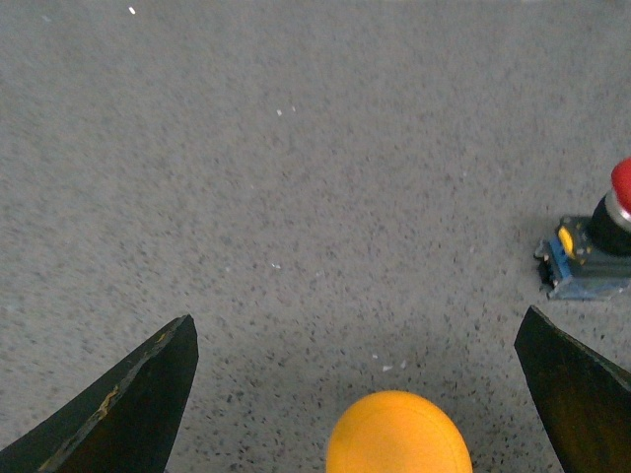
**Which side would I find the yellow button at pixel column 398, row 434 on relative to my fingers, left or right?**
right

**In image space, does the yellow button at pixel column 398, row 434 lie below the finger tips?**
yes

